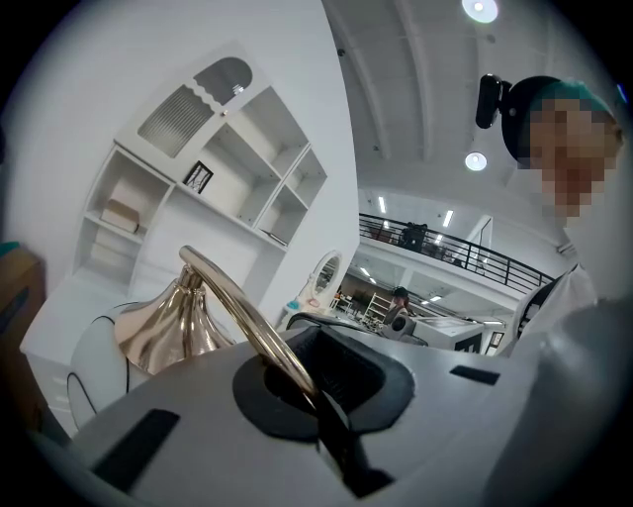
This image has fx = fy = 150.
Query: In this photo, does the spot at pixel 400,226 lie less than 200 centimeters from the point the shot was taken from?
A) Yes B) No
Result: B
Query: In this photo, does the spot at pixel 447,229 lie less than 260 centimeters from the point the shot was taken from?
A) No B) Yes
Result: A
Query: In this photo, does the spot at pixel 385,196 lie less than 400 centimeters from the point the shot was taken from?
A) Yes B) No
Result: B
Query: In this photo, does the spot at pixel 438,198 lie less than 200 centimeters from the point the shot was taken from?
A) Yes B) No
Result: B
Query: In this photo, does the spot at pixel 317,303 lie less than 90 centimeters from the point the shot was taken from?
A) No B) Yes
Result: A
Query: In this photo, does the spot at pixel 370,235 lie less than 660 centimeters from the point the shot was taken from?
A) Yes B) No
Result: A
